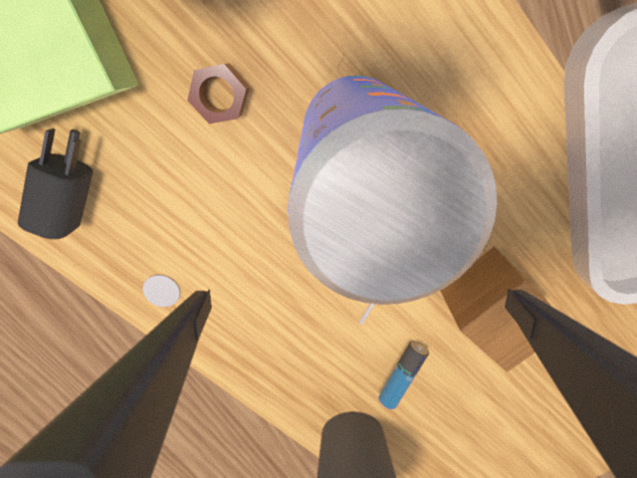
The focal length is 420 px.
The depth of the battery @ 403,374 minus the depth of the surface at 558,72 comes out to 2.5in.
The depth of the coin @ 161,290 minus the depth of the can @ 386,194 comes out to 6.5in.
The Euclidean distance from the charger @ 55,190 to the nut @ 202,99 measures 3.4in.
